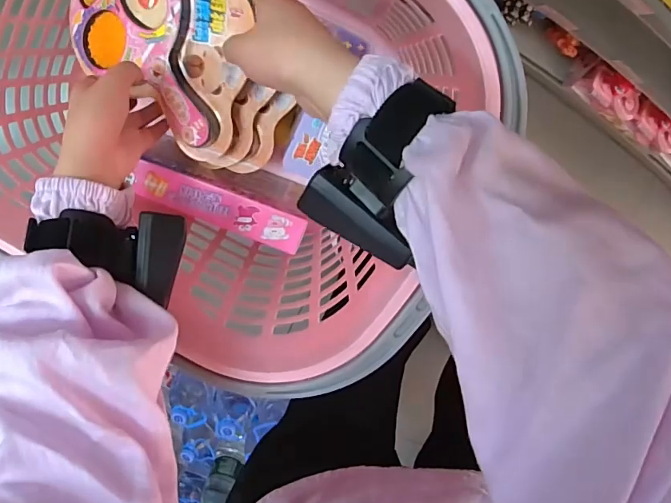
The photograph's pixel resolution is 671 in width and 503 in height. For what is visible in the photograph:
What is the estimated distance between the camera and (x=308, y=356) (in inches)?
12.91

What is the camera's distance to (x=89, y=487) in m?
0.195

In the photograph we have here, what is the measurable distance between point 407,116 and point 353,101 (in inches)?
0.98

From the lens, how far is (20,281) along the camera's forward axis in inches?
9.01

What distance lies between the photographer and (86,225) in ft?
0.878

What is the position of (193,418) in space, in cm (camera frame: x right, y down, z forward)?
(-29.7, 36.3, 98.9)

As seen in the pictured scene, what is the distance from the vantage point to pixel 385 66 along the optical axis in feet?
0.723

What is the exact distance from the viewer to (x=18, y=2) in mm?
317

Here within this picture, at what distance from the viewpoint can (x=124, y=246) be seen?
0.297 m

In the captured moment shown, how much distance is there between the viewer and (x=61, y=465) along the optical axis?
7.59 inches

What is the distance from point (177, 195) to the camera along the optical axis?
41.8 centimetres

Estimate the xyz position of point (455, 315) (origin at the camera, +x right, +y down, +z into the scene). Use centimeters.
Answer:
(4.5, 2.3, 17.7)

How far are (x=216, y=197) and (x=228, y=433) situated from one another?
692 mm

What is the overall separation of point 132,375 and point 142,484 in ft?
0.181

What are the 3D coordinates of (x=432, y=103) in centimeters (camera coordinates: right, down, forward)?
(4.5, -6.4, 20.9)

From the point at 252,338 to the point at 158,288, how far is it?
0.089 meters
